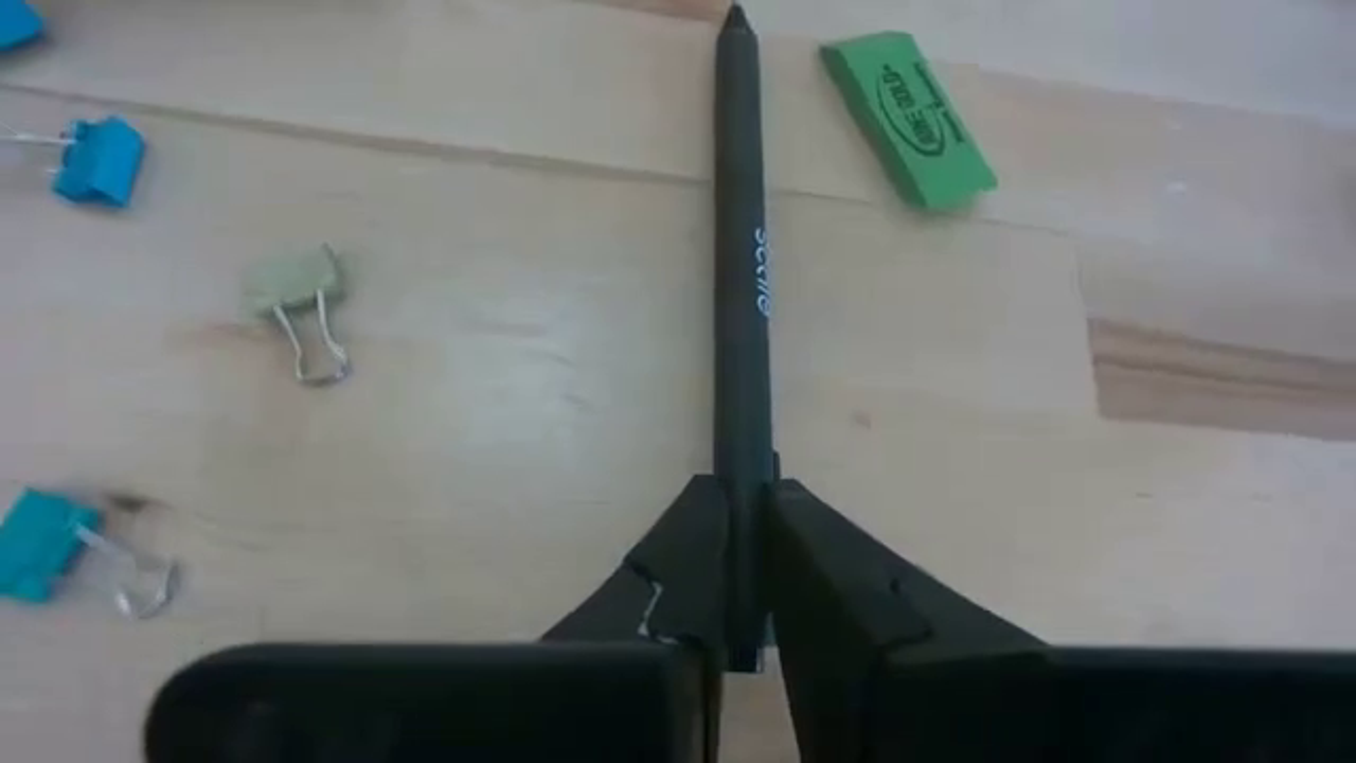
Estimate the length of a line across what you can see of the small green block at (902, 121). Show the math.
Real size ≈ 2.1 cm
Opposite edges: (869, 142), (946, 96)
Size in the image = √((946 − 869)² + (142 − 96)²) = 90 px
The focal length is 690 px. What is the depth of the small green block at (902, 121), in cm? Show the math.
Depth = focal length × real size ÷ size in the image = 690 × 2.1 ÷ 90 = 16.1 cm
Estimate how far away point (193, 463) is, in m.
0.115
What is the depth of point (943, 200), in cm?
14.6
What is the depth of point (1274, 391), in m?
0.148
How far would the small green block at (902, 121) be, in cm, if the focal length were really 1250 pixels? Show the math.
Depth = focal length × real size ÷ size in the image = 1250 × 2.1 ÷ 90 = 29.2 cm
